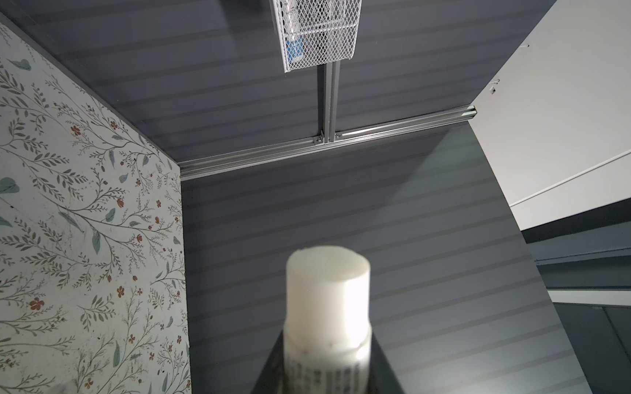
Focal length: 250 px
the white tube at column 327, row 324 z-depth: 0.062 metres
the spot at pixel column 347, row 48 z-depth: 0.361 metres
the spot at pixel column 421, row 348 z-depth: 0.600 metres
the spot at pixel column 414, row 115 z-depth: 0.779 metres
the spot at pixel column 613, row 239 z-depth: 1.753 metres
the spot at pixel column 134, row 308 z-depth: 0.452 metres
